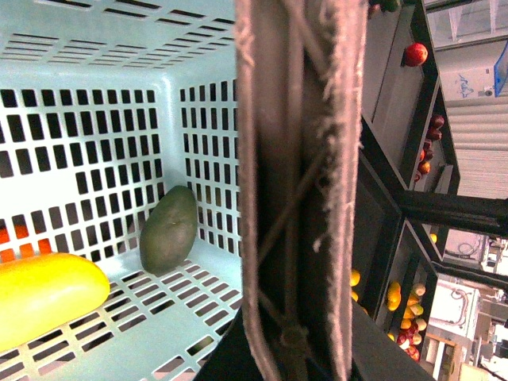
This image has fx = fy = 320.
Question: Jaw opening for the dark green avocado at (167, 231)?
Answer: 5.4 centimeters

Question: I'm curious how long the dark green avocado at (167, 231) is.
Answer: 9.6 centimeters

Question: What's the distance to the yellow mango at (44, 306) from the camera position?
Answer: 23.3 centimeters

